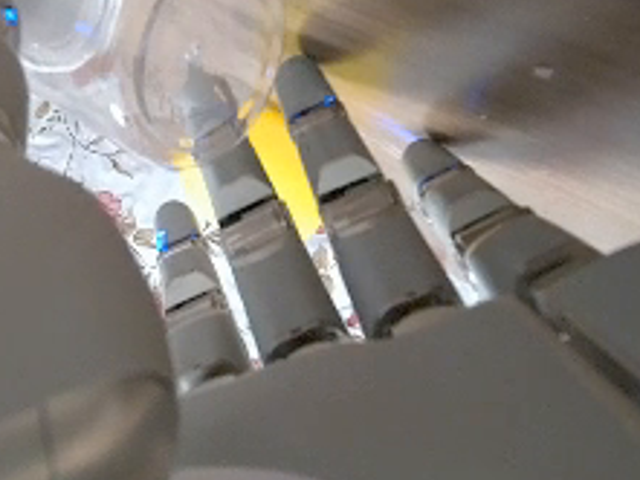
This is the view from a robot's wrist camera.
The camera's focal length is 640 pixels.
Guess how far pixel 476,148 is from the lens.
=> 18.7 cm
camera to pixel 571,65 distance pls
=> 11.3 cm
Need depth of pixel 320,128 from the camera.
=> 14.3 cm
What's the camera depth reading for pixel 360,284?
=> 11.9 cm
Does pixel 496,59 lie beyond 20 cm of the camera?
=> No
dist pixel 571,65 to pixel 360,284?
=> 4.7 cm
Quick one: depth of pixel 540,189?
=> 19.3 cm
